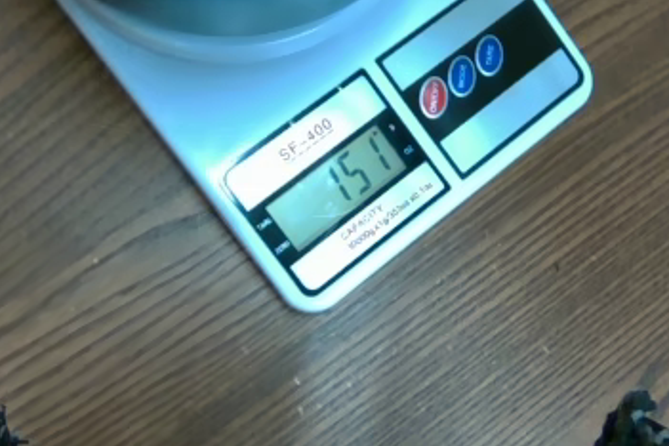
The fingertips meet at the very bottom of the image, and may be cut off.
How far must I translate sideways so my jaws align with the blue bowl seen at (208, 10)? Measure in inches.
Left 1.1 in

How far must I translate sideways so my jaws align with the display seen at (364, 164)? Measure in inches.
Right 0.7 in

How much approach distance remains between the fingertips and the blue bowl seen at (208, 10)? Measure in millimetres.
96 mm

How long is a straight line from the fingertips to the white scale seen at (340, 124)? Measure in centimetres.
15.0 cm

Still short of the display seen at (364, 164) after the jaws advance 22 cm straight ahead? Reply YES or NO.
NO

